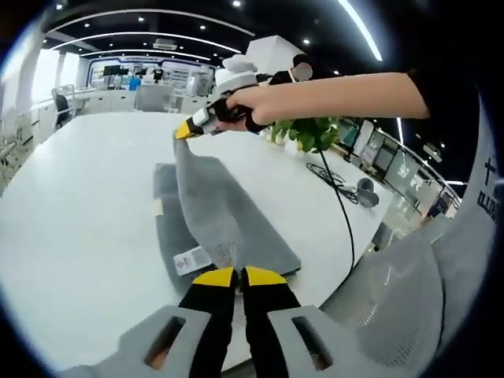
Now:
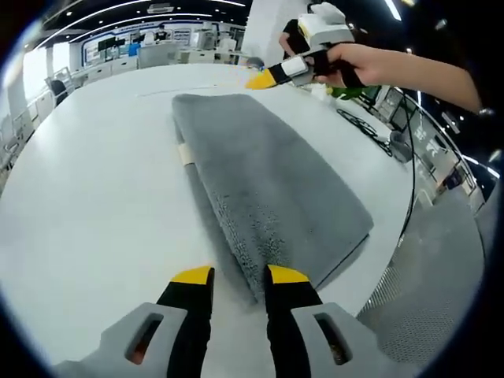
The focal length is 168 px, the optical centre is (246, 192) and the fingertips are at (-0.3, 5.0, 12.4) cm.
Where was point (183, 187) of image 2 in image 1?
[154, 234]
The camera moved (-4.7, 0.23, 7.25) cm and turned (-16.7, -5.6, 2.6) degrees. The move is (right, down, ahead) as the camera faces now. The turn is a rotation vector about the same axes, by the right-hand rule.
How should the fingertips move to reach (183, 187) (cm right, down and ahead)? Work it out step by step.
Same point in image 1: (154, 234)
Lens distortion: too large to triangulate
Estimated depth ≈ 16.8 cm
Right of the camera ≈ -6.6 cm
Down from the camera ≈ -0.4 cm
Offset = (right, down, depth) - fingertips = (-6.6, -0.4, 16.8) - (-0.3, 5.0, 12.4) = (-6.3, -5.4, 4.4) cm
Between the fingers? no
